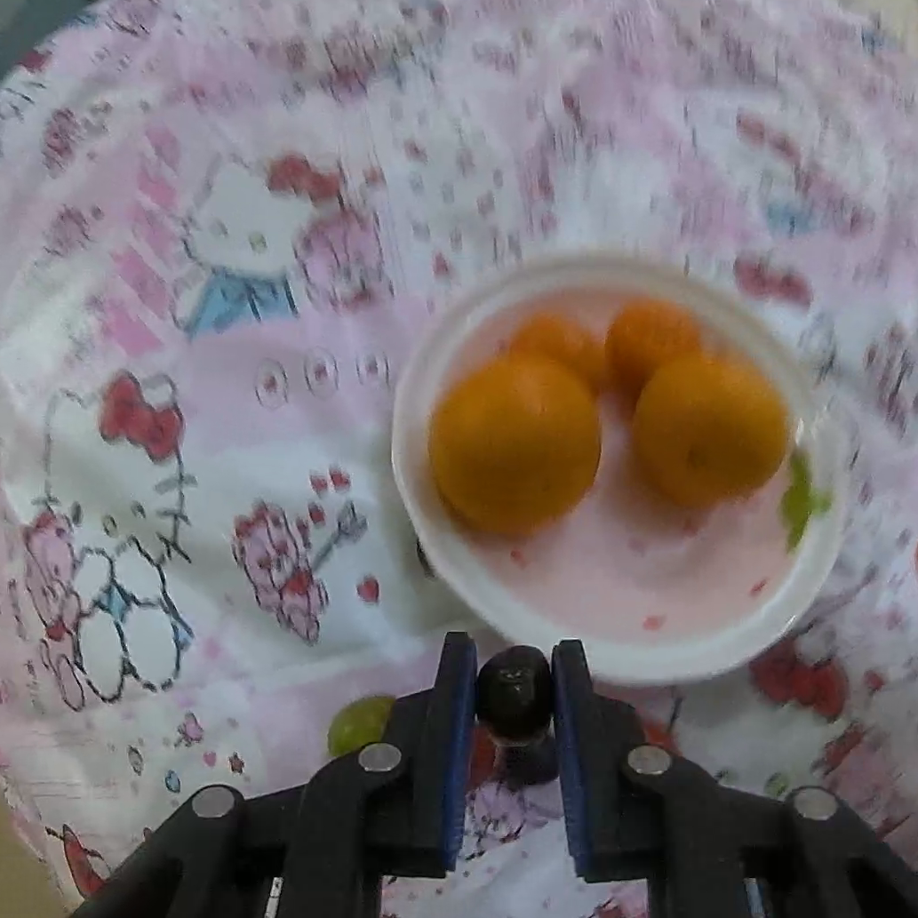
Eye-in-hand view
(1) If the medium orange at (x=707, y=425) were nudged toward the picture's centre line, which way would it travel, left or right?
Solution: Left
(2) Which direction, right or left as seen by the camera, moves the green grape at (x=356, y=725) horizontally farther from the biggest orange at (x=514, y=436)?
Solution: Left
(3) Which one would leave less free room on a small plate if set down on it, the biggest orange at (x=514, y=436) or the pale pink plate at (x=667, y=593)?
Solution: The pale pink plate
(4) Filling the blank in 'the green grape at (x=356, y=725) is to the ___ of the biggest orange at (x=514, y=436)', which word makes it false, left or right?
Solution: Right
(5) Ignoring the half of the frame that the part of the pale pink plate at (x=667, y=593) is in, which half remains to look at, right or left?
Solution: Left
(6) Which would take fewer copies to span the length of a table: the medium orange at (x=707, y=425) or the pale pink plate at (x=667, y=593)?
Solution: The pale pink plate
